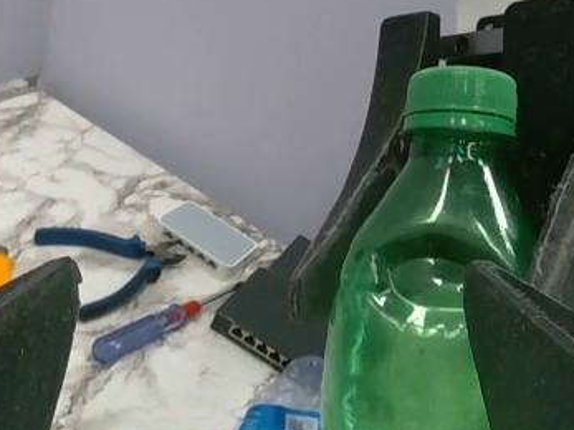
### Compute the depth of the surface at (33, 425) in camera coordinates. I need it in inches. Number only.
5.0

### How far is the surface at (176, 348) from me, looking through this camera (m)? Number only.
0.611

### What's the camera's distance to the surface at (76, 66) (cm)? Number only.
91.4

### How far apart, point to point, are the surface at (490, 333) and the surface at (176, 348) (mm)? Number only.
512

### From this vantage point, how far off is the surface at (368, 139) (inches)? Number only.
8.5

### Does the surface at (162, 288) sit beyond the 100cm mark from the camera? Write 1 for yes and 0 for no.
0

